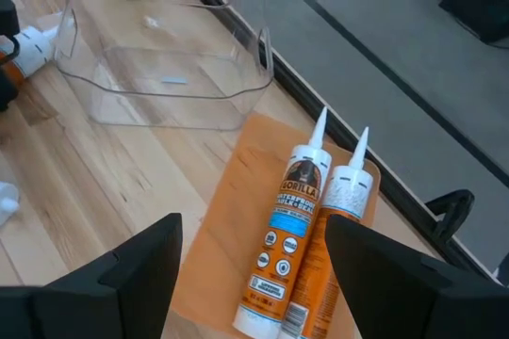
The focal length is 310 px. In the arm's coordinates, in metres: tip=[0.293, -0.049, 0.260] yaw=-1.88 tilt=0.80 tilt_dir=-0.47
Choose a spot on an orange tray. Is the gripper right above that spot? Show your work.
Orange tray: pixel (234, 199)
Spot straight below the gripper: (195, 284)
Offset right in the image ≈ 0.048 m
Offset up in the image ≈ 0.111 m
Image right, in the arm's axes = (cos(yaw), sin(yaw)) = (cos(-1.88), sin(-1.88)) = (-0.304, -0.953)
Image up, in the arm's axes = (-sin(yaw), cos(yaw)) = (0.953, -0.304)
Move = offset right * image right + offset up * image up = 0.048 * (-0.304, -0.953) + 0.111 * (0.953, -0.304) = (0.091, -0.079) m
Goal = tip + move = (0.293, -0.049) + (0.091, -0.079) = (0.384, -0.128) m
Distance to move = sqrt(0.091^2 + (-0.079)^2) = 0.121 m
Lined up (within 0.02 m)? 0.121 >= 0.02, so no
